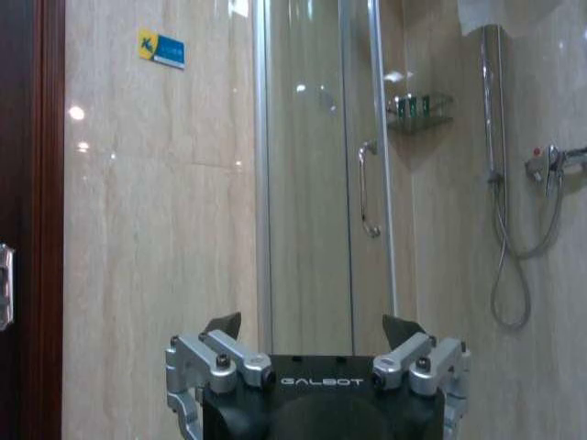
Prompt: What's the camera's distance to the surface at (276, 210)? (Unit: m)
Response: 0.967m

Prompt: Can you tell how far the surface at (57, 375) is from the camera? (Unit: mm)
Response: 675mm

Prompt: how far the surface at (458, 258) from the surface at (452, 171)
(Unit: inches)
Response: 11.3in

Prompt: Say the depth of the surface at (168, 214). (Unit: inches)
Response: 33.1in

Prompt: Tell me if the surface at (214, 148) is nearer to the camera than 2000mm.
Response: Yes

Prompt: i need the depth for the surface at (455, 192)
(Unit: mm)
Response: 1314mm

